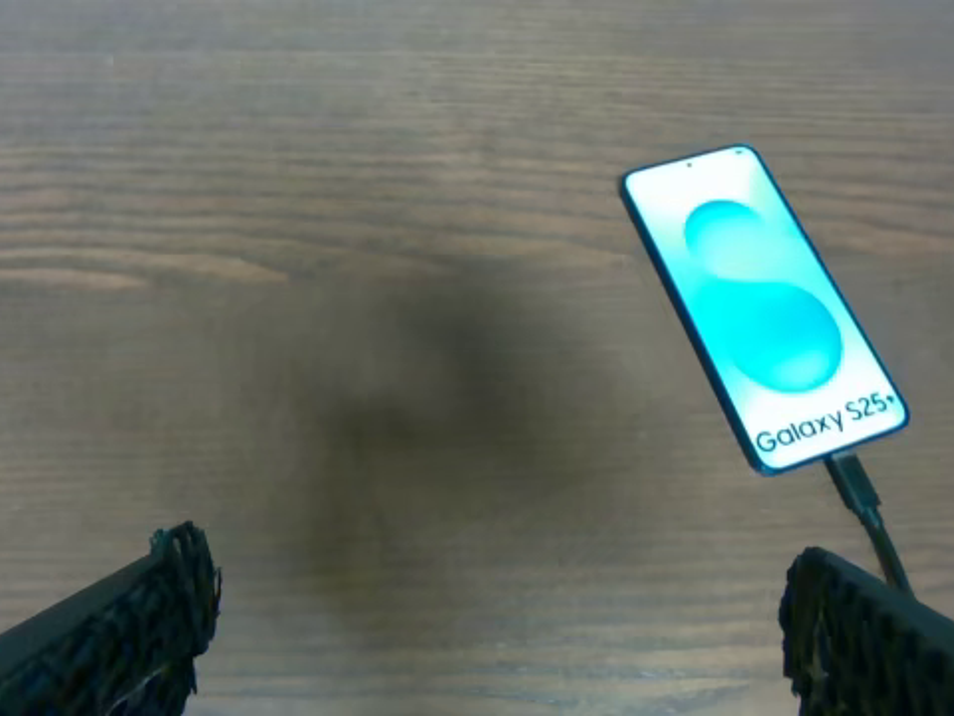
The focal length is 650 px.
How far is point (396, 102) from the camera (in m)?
0.338
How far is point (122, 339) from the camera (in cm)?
27.5
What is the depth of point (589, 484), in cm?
26.5
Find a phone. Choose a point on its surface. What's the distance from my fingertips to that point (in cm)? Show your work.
Where the fingertips would meet: at (492, 587), depth: about 9.5 cm
Phone: at (801, 380), depth: about 28.2 cm
Ahead = object depth - fingertip depth = 28.2 - 9.5 = 18.7 cm
Right of the fingertips: about 13.4 cm
Down from the fingertips: about -2.4 cm
Total distance = sqrt(ahead^2 + right^2 + down^2) = sqrt(18.7^2 + 13.4^2 + (-2.4)^2) = 23.1 cm
